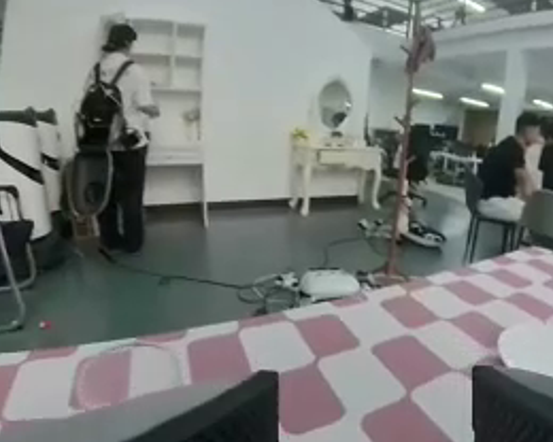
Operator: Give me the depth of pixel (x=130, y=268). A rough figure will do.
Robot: approximately 228 centimeters
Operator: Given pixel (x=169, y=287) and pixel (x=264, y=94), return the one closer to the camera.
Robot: pixel (x=169, y=287)
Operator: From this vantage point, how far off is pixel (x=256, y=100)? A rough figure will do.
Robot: approximately 343 centimeters
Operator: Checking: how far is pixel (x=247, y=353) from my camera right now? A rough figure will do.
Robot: approximately 38 centimeters
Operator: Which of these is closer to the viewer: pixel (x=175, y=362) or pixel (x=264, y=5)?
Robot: pixel (x=175, y=362)
